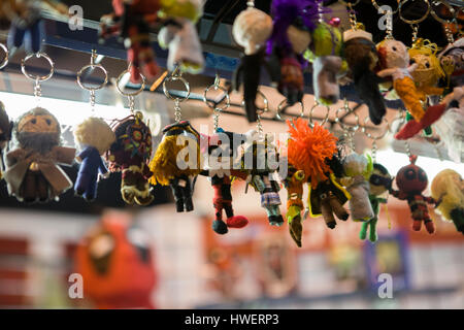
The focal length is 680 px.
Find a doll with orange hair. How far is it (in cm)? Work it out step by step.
Pixel: (319, 169)
Edges: (301, 119), (335, 225)
Size in pixels = sqrt((335 - 301)^2 + (225 - 119)^2) = 111 px
Physical size: about 7.8 cm
Depth = focal length * physical size / size in pixels = 680 * 7.8 / 111 = 47.8 cm
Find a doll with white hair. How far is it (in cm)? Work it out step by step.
Pixel: (253, 55)
Edges: (249, 121), (253, 7)
Size in pixels = sqrt((253 - 249)^2 + (121 - 7)^2) = 114 px
Physical size: about 6.4 cm
Depth = focal length * physical size / size in pixels = 680 * 6.4 / 114 = 38.2 cm
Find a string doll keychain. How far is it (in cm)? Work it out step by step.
Pixel: (222, 166)
Edges: (216, 77), (226, 232)
Size in pixels = sqrt((226 - 216)^2 + (232 - 77)^2) = 155 px
Physical size: about 10.6 cm
Depth = focal length * physical size / size in pixels = 680 * 10.6 / 155 = 46.5 cm
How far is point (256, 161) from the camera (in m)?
0.470
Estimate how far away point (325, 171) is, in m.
0.483
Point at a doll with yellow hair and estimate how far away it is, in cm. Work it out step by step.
Pixel: (177, 162)
Edges: (177, 211), (178, 122)
Size in pixels = sqrt((178 - 177)^2 + (211 - 122)^2) = 89 px
Physical size: about 6.0 cm
Depth = focal length * physical size / size in pixels = 680 * 6.0 / 89 = 45.8 cm
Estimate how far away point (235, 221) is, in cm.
46.2
